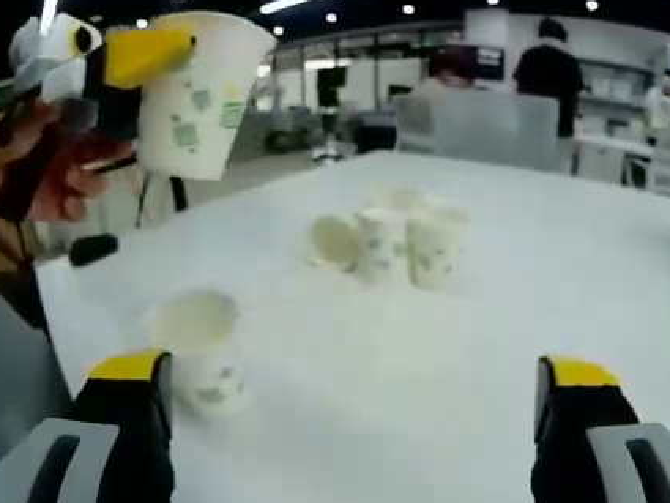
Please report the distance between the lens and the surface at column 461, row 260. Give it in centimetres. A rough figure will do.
Maybe 44 centimetres.
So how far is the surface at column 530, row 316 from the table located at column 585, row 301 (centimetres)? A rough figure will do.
They're about 9 centimetres apart.
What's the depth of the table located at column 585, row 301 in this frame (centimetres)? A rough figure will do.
Close to 31 centimetres.
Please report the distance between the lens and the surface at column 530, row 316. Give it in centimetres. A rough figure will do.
It's 31 centimetres away.
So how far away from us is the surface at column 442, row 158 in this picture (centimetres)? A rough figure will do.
113 centimetres, roughly.
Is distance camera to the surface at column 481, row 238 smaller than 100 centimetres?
yes
